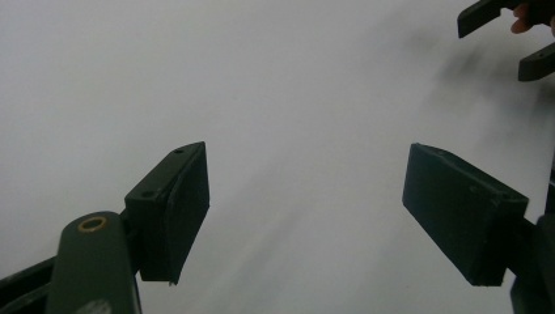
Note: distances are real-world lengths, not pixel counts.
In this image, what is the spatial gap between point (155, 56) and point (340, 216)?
0.210 meters

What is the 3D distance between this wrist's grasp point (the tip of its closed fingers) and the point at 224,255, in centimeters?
9.2

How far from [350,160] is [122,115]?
17.8cm

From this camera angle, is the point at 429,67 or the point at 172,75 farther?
the point at 429,67

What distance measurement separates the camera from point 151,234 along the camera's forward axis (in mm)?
69

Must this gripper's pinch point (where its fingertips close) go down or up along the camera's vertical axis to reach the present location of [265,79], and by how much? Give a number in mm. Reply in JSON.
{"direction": "up", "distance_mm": 73}

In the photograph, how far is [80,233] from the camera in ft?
0.208

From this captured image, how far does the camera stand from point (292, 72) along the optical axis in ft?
0.878

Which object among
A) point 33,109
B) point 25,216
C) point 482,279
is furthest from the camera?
point 33,109

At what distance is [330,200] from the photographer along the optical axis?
0.657 ft

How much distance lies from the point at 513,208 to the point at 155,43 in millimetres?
286

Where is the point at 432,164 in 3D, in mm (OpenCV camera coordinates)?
(48, 2, 88)

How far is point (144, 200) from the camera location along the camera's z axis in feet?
0.221

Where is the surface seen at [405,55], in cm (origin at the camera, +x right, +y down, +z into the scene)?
(13.9, -11.1, 30.9)

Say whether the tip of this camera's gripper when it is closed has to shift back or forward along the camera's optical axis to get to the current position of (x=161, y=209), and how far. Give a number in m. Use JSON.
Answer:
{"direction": "back", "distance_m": 0.043}

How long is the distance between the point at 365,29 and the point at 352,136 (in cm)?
16.3

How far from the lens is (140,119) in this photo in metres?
0.215

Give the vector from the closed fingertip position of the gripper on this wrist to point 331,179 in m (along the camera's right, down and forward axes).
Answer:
(0.030, 0.015, 0.098)

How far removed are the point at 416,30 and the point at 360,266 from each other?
0.296 meters

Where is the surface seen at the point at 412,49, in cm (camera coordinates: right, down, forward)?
(15.2, -12.2, 31.8)

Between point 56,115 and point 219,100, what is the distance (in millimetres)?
119

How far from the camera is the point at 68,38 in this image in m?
0.253

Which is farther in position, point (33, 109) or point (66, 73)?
point (66, 73)

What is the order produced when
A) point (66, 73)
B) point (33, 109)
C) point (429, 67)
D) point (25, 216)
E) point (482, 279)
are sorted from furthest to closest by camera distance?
point (429, 67), point (66, 73), point (33, 109), point (25, 216), point (482, 279)

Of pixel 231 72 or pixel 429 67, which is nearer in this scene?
pixel 231 72

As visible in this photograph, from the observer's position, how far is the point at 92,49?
249 millimetres

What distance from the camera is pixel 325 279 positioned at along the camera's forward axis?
6.72 inches
